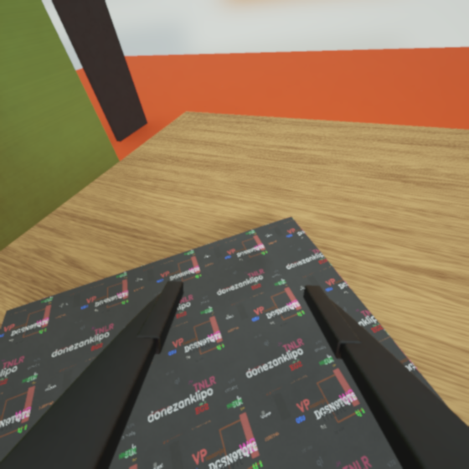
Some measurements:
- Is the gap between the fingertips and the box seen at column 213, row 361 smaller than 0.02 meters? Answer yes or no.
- No
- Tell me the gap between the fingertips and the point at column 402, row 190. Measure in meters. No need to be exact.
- 0.22 meters.
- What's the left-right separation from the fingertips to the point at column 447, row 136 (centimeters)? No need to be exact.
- Probably 28 centimeters right.
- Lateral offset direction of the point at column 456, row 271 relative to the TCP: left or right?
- Right!
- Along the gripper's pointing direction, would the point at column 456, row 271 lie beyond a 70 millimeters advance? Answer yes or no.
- No
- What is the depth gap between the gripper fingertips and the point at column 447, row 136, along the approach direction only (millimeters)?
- Approximately 224 millimeters.
